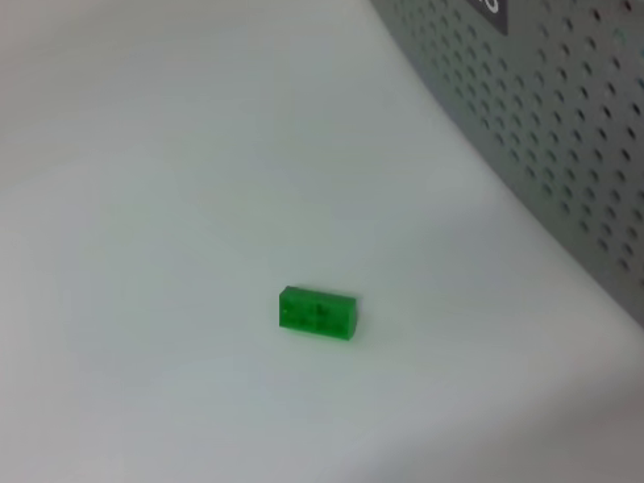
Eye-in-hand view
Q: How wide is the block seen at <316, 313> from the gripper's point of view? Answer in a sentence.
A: Side to side, the width of the block seen at <316, 313> is about 1.8 centimeters.
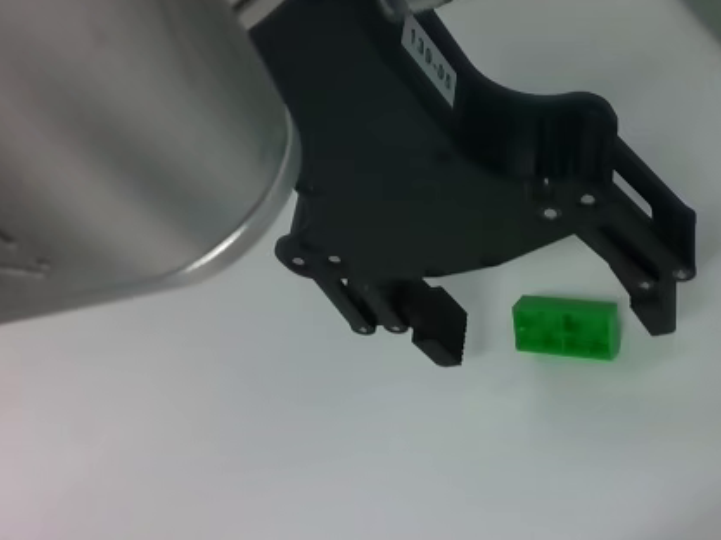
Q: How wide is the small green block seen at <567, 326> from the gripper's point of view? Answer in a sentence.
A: Side to side, the width of the small green block seen at <567, 326> is about 1.8 centimeters.
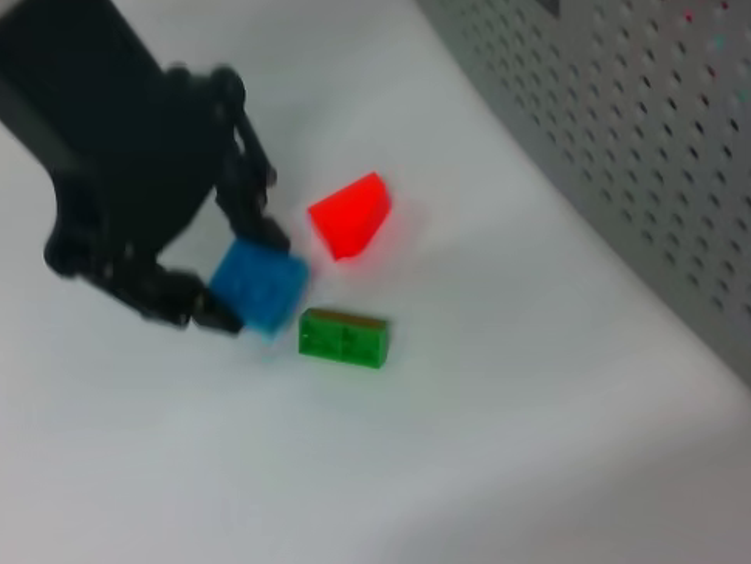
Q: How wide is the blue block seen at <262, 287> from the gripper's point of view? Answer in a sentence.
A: Side to side, the width of the blue block seen at <262, 287> is about 3.3 centimeters.
